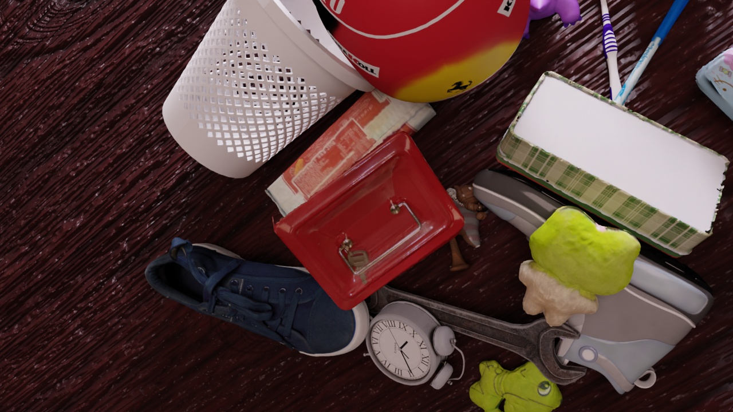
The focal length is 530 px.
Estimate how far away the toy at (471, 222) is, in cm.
60.0
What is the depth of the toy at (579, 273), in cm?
48.8
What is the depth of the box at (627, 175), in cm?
52.2
